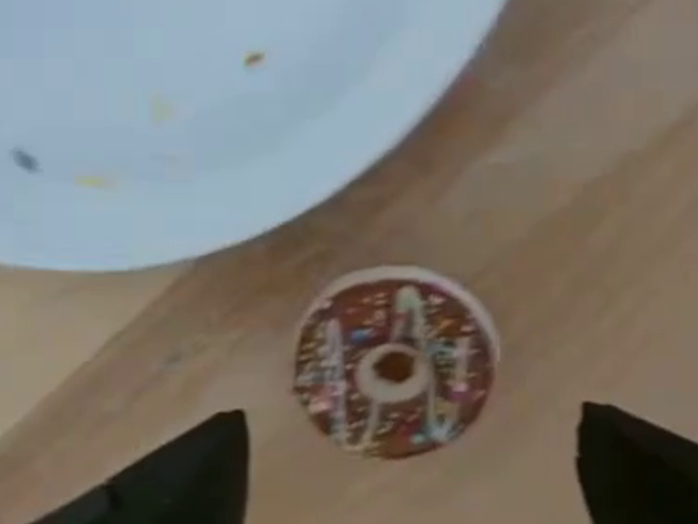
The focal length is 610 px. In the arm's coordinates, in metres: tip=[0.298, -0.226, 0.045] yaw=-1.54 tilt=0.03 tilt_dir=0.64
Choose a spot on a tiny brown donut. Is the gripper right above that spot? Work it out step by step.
Tiny brown donut: at (396, 364)
Where the gripper would land: (397, 345)
Error right in the image ≈ 0.000 m
Error up in the image ≈ -0.006 m
Image right, in the arm's axes = (cos(yaw), sin(yaw)) = (cos(-1.54), sin(-1.54)) = (0.031, -1.000)
Image up, in the arm's axes = (-sin(yaw), cos(yaw)) = (1.000, 0.031)
Move = error right × image right + error up × image up = 0.000 × (0.031, -1.000) + (-0.006) × (1.000, 0.031) = (-0.006, 0.000) m
New position = tip + move = (0.298, -0.226) + (-0.006, 0.000) = (0.292, -0.226) m
Length of the move = √((-0.006)² + 0.000²) = 0.006 m
Lined up (within 0.02 m)? 0.006 < 0.02, so yes
